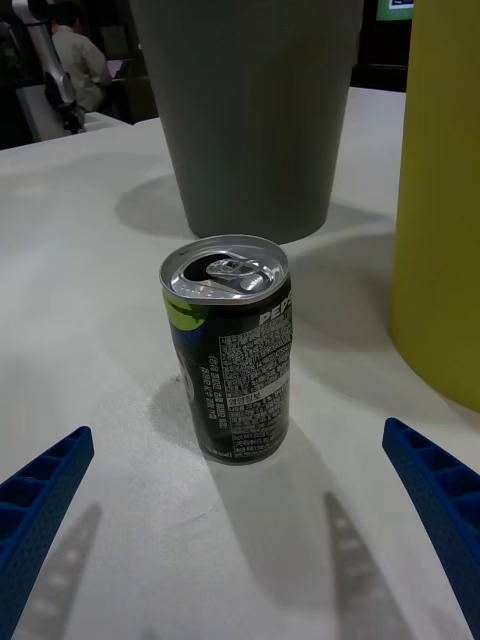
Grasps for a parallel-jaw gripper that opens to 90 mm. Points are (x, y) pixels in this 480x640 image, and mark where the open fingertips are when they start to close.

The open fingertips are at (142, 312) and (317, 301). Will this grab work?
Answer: Yes

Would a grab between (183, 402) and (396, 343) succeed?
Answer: No

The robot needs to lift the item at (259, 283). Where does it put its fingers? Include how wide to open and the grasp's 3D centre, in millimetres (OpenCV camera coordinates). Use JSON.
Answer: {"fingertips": [[148, 332], [311, 316]], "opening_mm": 72, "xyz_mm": [-2, 1, 174]}

